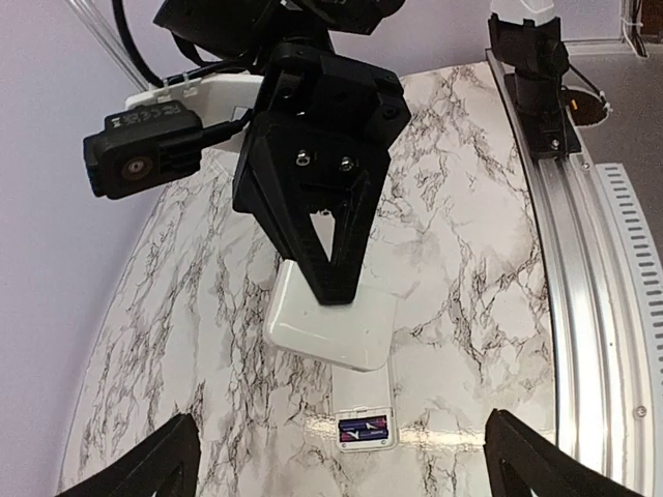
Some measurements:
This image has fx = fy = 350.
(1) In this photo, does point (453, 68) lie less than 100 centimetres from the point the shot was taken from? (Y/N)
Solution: Y
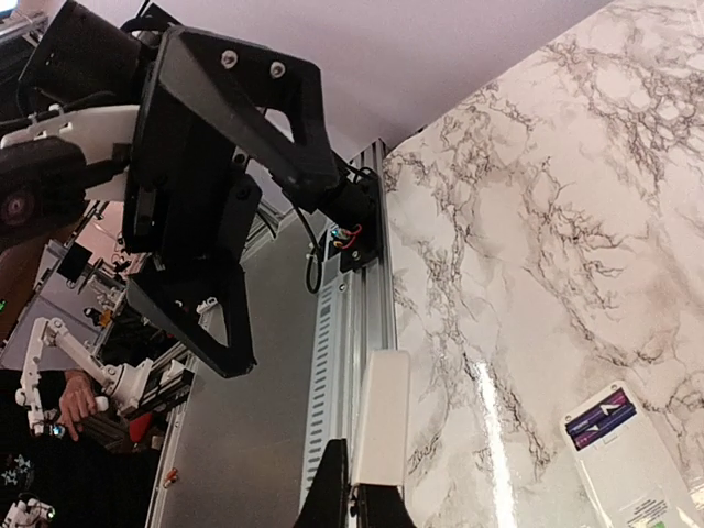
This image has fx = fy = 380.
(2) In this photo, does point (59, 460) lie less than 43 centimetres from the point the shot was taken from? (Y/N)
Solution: N
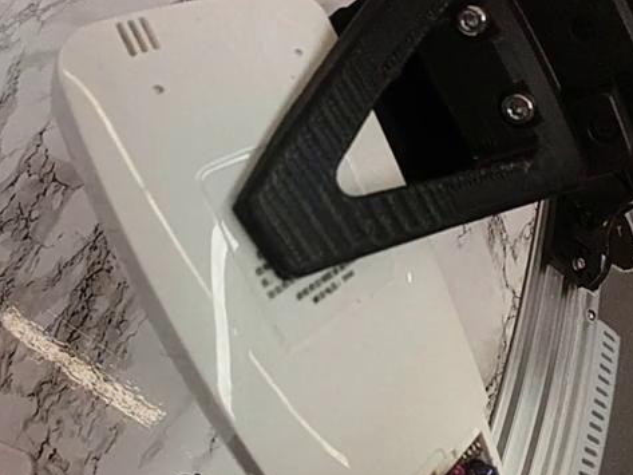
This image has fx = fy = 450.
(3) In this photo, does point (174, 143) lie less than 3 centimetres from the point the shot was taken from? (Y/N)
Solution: N
